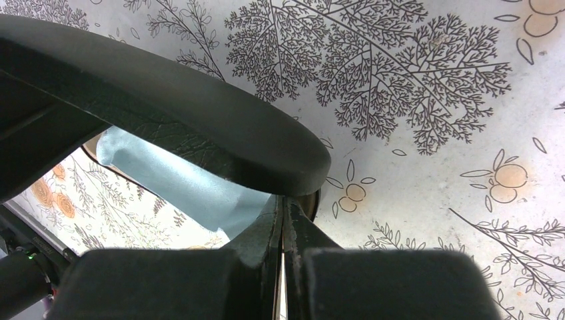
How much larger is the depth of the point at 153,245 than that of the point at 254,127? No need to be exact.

14 centimetres.

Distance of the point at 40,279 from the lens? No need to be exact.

32 centimetres.

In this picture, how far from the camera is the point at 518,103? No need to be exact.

10 centimetres.

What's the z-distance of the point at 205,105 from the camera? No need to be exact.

9 centimetres.

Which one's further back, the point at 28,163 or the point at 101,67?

The point at 28,163.

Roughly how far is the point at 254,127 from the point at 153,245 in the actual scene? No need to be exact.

19 centimetres.

